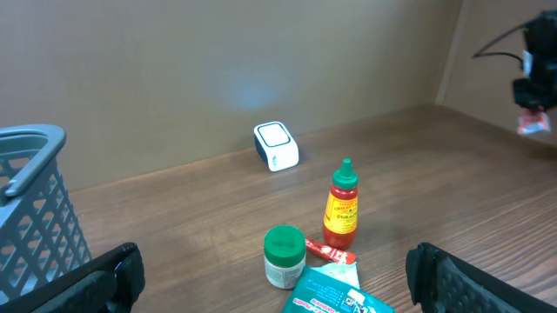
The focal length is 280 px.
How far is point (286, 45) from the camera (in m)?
0.752
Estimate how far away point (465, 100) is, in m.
1.009
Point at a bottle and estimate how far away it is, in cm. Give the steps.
Position in the image: (341, 211)
Edge pixels: (327, 202), (357, 205)
Size in the image = √((357 − 327)² + (205 − 202)²) = 30 px
True size ≈ 5.0 cm
Depth = focal length × true size ÷ size in the image = 280 × 5.0 ÷ 30 = 46.7 cm
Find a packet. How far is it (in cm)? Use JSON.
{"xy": [322, 295], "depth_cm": 39.4}
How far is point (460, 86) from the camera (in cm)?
101.4
